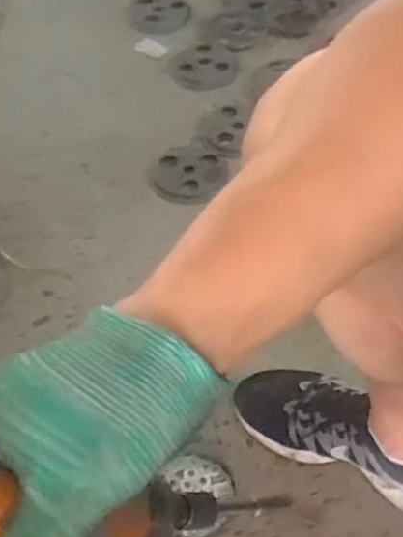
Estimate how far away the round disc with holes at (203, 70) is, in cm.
120.2
